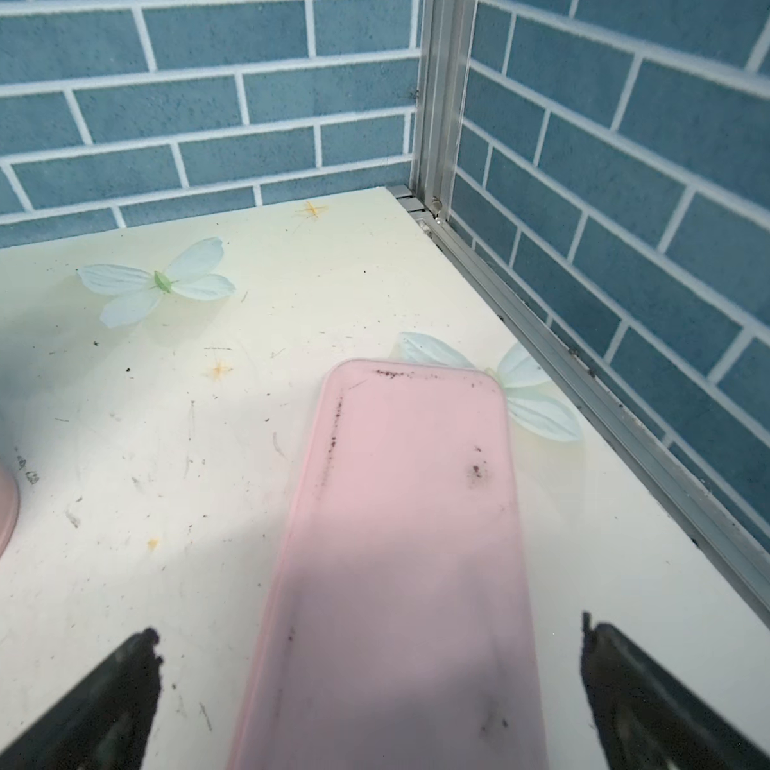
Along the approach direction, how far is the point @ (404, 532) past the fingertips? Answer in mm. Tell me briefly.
Roughly 63 mm.
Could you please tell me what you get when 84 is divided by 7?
84 divided by 7 is 12.
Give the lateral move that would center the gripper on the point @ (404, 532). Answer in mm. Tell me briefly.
Best guess: 16 mm to the right.
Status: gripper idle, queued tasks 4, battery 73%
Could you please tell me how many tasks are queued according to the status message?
4 tasks
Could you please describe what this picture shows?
A scuffed pink slab-like object with rounded corners lies on a pale, marked surface decorated with butterfly-like shapes, in a corner between blue brick-patterned walls, with dark gripper tips at the bottom edges.
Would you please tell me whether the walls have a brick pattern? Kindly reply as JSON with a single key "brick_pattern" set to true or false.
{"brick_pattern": true}
